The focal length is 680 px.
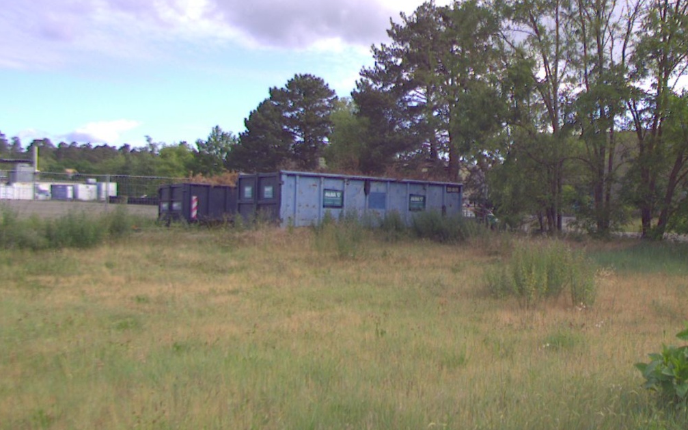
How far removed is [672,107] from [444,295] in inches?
261

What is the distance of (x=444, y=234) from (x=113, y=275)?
9.05m

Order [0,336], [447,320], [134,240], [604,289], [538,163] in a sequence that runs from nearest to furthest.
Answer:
[0,336], [447,320], [604,289], [134,240], [538,163]

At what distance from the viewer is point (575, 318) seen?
743cm

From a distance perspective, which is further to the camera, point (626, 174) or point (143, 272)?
point (626, 174)

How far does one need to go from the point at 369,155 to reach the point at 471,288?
47.0 metres

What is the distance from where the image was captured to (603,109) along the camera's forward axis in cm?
1799

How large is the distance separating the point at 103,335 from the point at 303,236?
9.27 metres

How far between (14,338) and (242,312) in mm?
2569

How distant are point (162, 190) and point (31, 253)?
12915mm

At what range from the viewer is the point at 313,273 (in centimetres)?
1198

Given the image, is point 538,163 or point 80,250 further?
point 538,163

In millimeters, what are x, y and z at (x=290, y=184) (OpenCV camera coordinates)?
(-1333, -748, 18141)

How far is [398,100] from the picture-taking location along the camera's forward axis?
5678cm

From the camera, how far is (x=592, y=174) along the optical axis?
16654 mm

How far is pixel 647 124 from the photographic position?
64.1ft

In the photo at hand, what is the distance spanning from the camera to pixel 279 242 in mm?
15455

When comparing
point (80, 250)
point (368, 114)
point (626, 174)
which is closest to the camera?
point (80, 250)

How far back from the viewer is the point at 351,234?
46.0ft

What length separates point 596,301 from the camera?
28.7ft

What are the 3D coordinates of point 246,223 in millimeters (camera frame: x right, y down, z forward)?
(-2159, 176, 16053)

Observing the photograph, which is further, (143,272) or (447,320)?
(143,272)

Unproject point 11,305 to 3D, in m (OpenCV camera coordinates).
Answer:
(-3.72, 0.99, 8.48)
